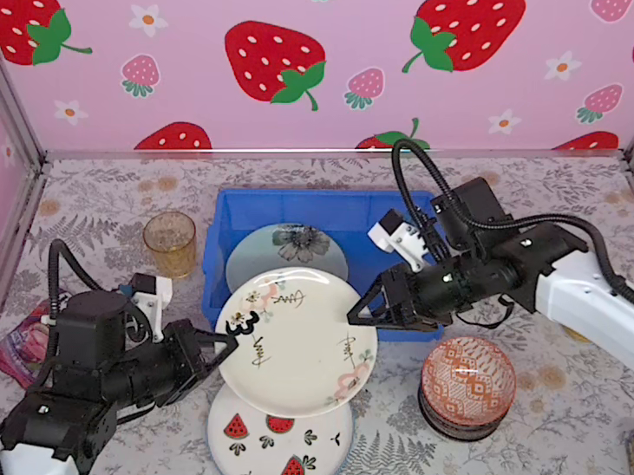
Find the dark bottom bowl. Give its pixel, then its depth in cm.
(463, 432), 80.9 cm
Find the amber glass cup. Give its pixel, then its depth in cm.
(173, 245), 97.7 cm
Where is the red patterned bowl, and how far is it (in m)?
(467, 381), 0.861 m
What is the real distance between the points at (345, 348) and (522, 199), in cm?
56.1
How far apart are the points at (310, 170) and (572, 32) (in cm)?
52.0
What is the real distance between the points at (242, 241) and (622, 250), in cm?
65.9
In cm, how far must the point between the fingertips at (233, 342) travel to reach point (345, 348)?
13.8
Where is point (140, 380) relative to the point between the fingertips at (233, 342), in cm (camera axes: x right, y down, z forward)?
-8.4, 1.5, -11.8
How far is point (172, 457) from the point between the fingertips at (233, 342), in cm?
22.2
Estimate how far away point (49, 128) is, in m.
1.225
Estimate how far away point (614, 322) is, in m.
0.533
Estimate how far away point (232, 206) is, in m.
1.075
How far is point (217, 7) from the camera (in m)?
1.042
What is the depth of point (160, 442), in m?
0.890
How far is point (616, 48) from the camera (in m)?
1.102
